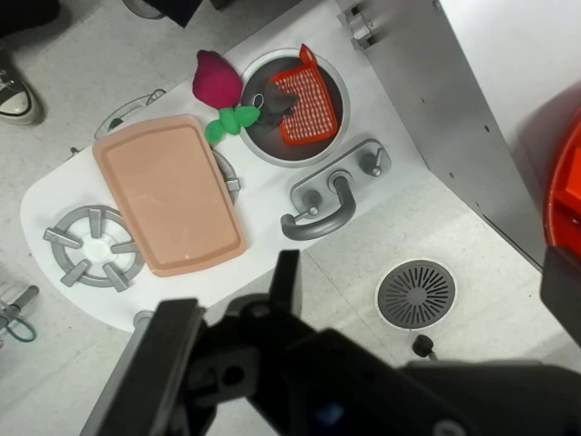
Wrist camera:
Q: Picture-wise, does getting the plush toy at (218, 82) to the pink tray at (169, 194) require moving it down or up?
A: down
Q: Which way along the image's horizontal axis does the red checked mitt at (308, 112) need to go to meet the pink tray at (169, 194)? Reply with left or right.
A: left
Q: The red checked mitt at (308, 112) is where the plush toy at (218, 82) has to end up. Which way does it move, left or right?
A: right
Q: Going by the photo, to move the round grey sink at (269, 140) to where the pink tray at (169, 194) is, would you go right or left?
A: left
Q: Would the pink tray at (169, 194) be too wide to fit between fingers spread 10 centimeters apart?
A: yes
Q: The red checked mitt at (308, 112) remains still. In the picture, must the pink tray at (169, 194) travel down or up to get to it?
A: up
